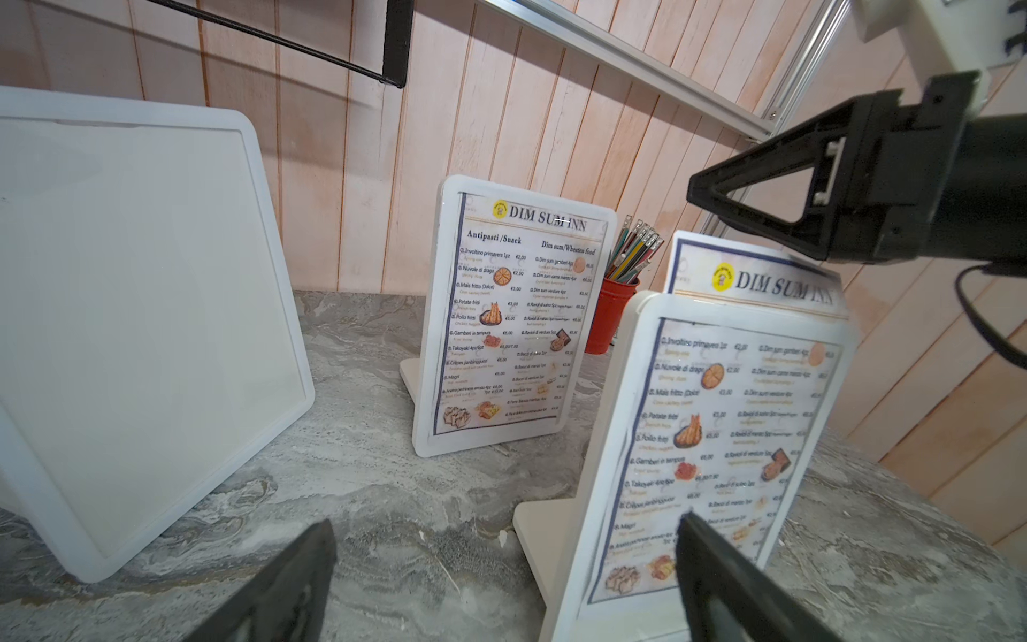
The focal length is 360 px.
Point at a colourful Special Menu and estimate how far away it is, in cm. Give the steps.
Location: (526, 275)
Endpoints: (508, 425), (535, 207)
Size in pixels = sqrt((535 - 508)^2 + (425 - 207)^2) = 220 px
Actual size: about 18.4 cm
Distance = focal length * actual size / size in pixels = 360 * 18.4 / 220 = 30.1 cm
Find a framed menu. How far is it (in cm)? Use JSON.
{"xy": [725, 377], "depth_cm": 18.6}
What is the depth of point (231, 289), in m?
0.238
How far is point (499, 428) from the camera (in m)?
0.338
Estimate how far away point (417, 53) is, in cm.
43.2
